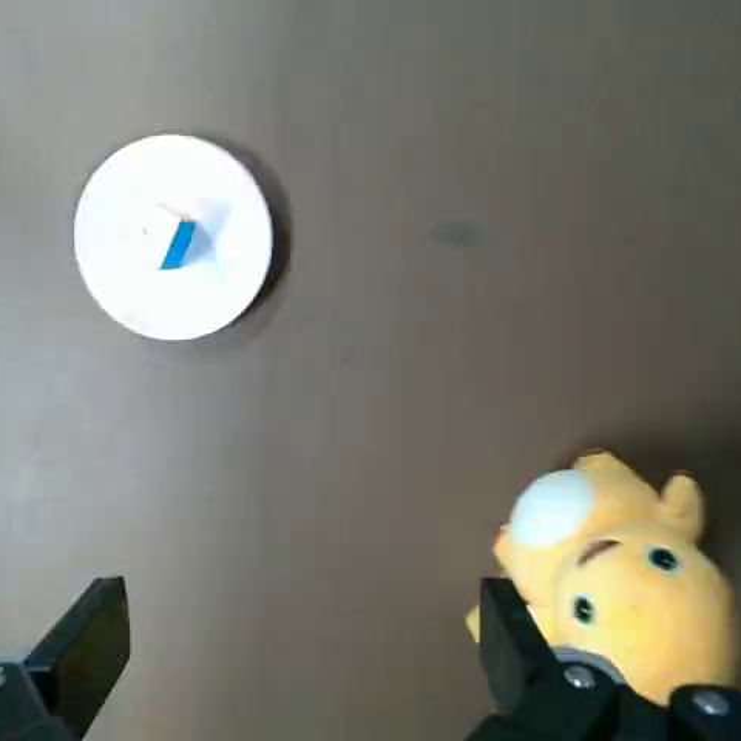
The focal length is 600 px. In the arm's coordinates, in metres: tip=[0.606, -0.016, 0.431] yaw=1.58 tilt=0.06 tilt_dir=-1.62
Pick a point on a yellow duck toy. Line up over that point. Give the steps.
Yellow duck toy: pixel (627, 581)
Spot straight below the gripper: (361, 380)
Error right in the picture ≈ 0.174 m
Error up in the picture ≈ -0.103 m
Picture right, in the arm's axes = (cos(yaw), sin(yaw)) = (cos(1.58), sin(1.58)) = (-0.009, 1.000)
Picture up, in the arm's axes = (-sin(yaw), cos(yaw)) = (-1.000, -0.009)
Move = error right × picture right + error up × picture up = 0.174 × (-0.009, 1.000) + (-0.103) × (-1.000, -0.009) = (0.101, 0.175) m
Goal = tip + move = (0.606, -0.016) + (0.101, 0.175) = (0.707, 0.159) m
Length of the move = √(0.101² + 0.175²) = 0.202 m
Lined up to begin with (within 0.02 m)? 0.202 ≥ 0.02, so no
